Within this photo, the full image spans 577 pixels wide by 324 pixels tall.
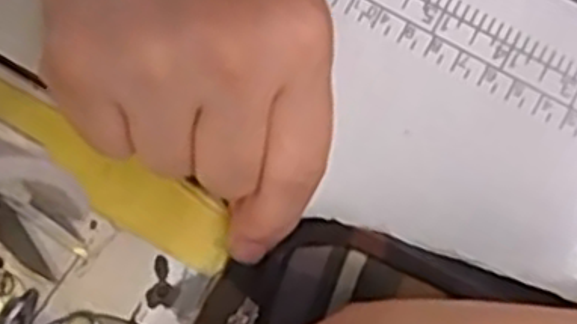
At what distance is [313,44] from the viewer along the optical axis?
0.24 metres

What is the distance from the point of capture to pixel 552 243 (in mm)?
303

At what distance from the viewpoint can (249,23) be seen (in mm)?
233

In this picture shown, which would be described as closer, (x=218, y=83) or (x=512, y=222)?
(x=218, y=83)

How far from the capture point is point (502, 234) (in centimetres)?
30.4

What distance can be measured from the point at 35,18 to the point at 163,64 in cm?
10.0

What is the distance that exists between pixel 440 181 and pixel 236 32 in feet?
0.35

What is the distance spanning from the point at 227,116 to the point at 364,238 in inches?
2.46

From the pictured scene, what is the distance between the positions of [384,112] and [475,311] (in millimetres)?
92

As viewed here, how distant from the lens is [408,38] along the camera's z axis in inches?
12.16

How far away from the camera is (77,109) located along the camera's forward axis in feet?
0.81

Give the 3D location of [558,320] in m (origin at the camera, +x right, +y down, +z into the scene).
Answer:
(0.066, 0.039, 0.231)

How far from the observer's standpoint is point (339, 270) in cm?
28.0

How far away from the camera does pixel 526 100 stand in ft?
1.01

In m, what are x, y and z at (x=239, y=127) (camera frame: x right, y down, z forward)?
(-0.014, -0.010, 0.249)

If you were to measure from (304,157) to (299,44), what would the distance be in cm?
3.7

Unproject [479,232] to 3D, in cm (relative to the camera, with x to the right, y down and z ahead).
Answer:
(6.2, 2.3, 30.4)

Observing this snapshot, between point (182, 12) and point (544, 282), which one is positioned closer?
point (182, 12)

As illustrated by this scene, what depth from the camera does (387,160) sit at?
0.31m

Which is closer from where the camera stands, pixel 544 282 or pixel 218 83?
pixel 218 83

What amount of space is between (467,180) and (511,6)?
6.1 centimetres
